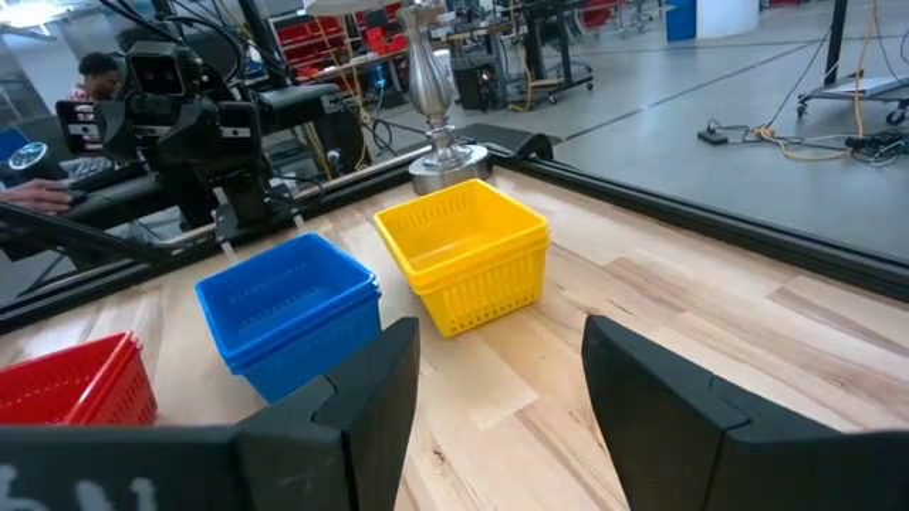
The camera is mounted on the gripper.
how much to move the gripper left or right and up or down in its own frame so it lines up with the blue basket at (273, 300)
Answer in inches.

Move 7.4 in left and 5.5 in down.

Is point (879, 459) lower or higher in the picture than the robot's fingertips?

In the picture, point (879, 459) appears lower than the robot's fingertips.

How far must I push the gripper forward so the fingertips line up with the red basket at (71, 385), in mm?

Approx. 205 mm.

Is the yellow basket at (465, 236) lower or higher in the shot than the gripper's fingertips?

The yellow basket at (465, 236) is higher in the shot.

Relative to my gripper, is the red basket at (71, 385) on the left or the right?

Going by the photo, left.

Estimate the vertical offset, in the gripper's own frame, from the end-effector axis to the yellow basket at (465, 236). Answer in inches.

It's 3.8 in down in the gripper's frame.

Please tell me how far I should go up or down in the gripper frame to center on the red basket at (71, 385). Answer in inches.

The gripper should go 6.4 in down.

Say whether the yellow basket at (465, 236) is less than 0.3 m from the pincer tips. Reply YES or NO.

NO

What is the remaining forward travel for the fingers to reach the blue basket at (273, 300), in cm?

About 30.5 cm.

